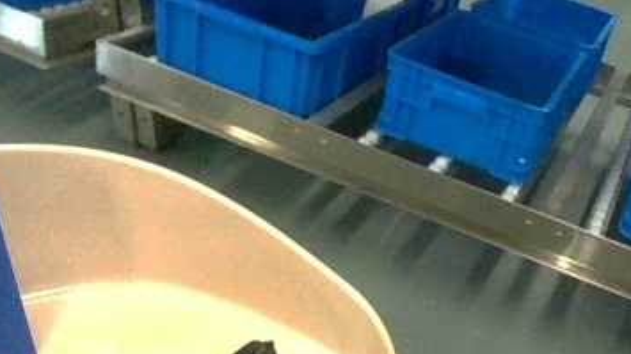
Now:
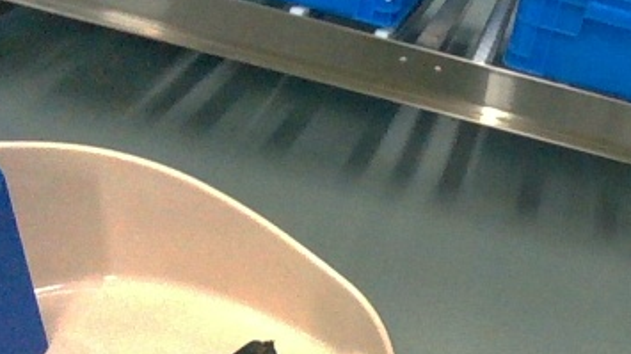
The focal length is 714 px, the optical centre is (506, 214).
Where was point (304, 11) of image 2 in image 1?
[447, 163]
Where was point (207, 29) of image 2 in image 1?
[365, 174]
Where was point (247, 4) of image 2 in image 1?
[401, 160]
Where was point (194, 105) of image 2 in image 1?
[340, 211]
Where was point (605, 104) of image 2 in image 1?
out of view
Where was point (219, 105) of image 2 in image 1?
[361, 212]
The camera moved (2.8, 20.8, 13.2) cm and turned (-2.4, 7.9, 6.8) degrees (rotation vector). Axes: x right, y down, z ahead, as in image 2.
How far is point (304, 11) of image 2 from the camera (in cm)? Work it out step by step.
In image 1: (447, 163)
Lens distortion: small
Without the rotation = (447, 163) rotated by (2.4, -7.9, -6.8) degrees = (338, 145)
Shift in y = 145 - 11 = 134 px
Pixels from centre = 145 - 214 = -69 px
Depth = (focal length · move down - pixels from centre · move ahead) / shift = (714 · 20.8 - (-69) · 13.2) / 134 = (14851.2 - (-910.8)) / 134 = 15762 / 134 = 117.6 cm
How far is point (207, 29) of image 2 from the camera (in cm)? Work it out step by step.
In image 1: (365, 174)
Lens distortion: small
Without the rotation = (365, 174) rotated by (2.4, -7.9, -6.8) degrees = (253, 166)
Shift in y = 166 - 29 = 137 px
Pixels from centre = 166 - 214 = -48 px
Depth = (focal length · move down - pixels from centre · move ahead) / shift = (714 · 20.8 - (-48) · 13.2) / 137 = (14851.2 - (-633.6)) / 137 = 15484.8 / 137 = 113.0 cm
